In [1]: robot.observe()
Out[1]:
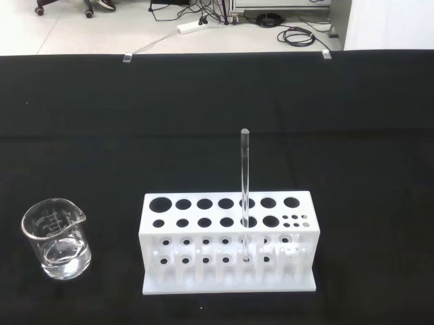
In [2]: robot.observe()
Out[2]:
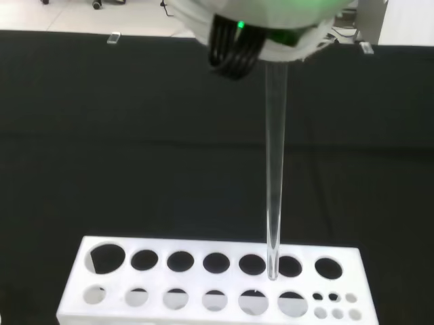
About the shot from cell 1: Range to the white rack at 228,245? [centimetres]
54.0 centimetres

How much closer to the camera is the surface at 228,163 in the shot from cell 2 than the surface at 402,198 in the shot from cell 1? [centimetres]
13.1 centimetres

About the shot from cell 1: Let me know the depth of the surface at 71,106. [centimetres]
88.1 centimetres

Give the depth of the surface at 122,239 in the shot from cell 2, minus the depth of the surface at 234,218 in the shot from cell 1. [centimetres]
-19.2 centimetres

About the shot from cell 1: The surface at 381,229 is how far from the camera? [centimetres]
63.1 centimetres

